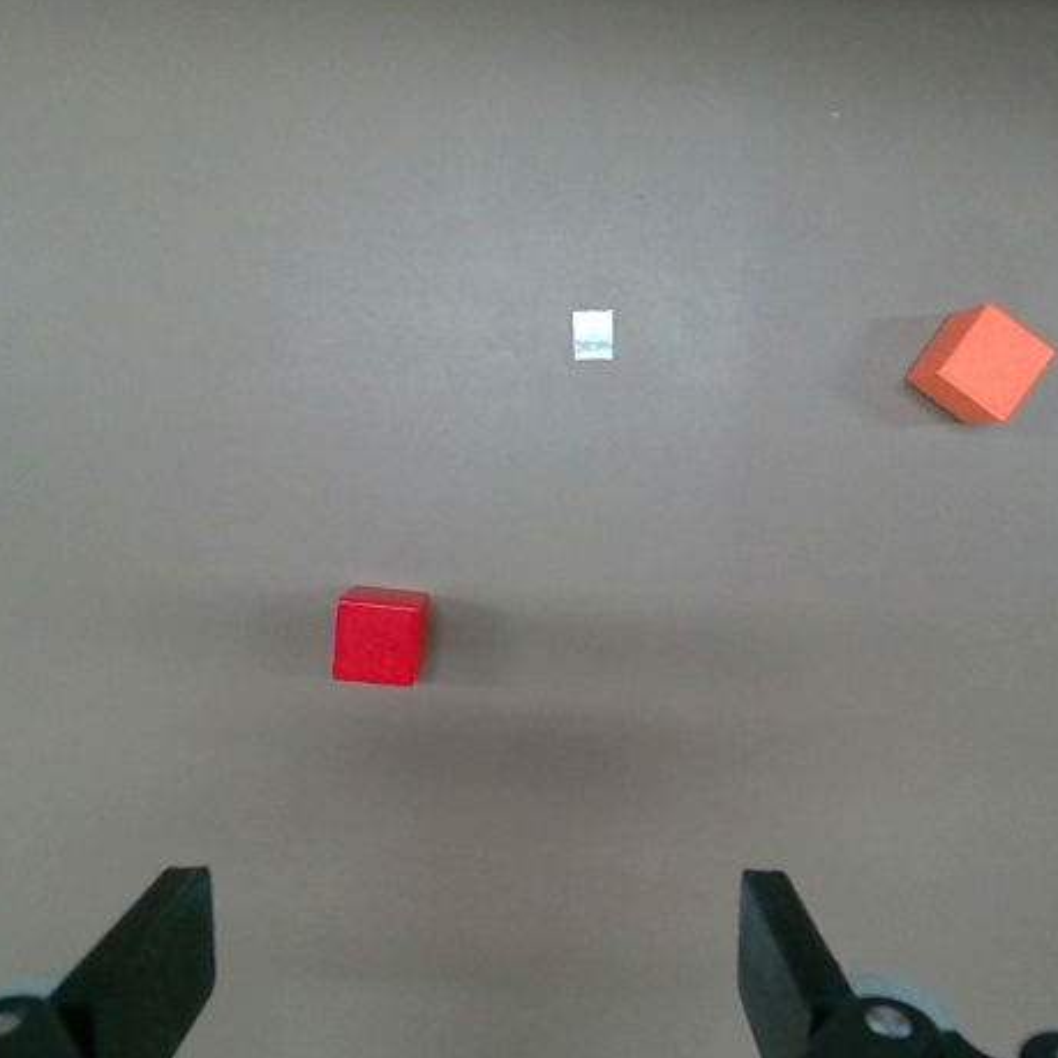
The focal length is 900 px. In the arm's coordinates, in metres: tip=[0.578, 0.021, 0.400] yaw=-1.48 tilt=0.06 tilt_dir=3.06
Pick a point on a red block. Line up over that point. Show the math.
Red block: pixel (377, 622)
Going straight down, the gripper lands at: (527, 555)
Offset right in the picture ≈ -0.087 m
Offset up in the picture ≈ -0.030 m
Picture right, in the arm's axes = (cos(yaw), sin(yaw)) = (cos(-1.48), sin(-1.48)) = (0.091, -0.996)
Picture up, in the arm's axes = (-sin(yaw), cos(yaw)) = (0.996, 0.091)
Move = offset right × picture right + offset up × picture up = -0.087 × (0.091, -0.996) + (-0.030) × (0.996, 0.091) = (-0.038, 0.084) m
Goal = tip + move = (0.578, 0.021) + (-0.038, 0.084) = (0.540, 0.105) m
Length of the move = √((-0.038)² + 0.084²) = 0.092 m
Lined up already (within 0.02 m)? 0.092 ≥ 0.02, so no
